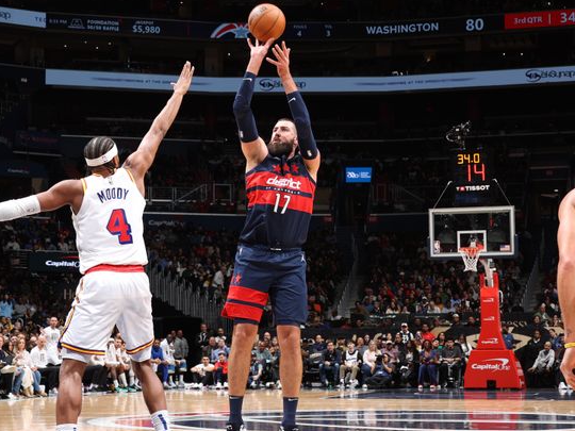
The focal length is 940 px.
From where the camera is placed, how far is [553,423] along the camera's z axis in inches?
434

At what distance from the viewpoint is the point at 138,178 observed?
6199mm

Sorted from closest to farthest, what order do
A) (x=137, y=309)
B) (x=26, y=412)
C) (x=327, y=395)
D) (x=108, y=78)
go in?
(x=137, y=309)
(x=26, y=412)
(x=327, y=395)
(x=108, y=78)

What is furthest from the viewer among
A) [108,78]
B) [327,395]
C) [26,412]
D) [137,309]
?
[108,78]

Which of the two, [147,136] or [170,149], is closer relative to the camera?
[147,136]

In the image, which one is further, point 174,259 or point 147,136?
point 174,259

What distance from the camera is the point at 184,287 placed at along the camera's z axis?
101ft

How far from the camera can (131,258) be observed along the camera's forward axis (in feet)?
19.3

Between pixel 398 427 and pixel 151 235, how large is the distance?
25.1 m

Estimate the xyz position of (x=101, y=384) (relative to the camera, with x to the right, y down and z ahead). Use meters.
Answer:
(-4.38, 3.99, 21.96)

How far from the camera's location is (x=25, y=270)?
3093 cm

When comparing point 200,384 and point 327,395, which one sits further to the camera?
point 200,384

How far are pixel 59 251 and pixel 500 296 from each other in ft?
46.6

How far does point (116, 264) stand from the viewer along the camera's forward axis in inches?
230

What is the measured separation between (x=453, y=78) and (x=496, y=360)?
19.7 meters

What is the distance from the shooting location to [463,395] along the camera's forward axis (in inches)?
728

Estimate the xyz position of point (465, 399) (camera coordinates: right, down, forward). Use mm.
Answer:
(3166, 3273, 16783)

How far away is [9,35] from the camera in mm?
38532

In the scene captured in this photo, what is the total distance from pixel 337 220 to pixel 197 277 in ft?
24.3

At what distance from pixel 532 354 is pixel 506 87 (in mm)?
19003

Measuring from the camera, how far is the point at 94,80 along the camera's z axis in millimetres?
37181

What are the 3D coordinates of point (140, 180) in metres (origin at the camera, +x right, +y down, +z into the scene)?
(-0.98, -0.23, 6.25)

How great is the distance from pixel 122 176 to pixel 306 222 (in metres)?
1.40
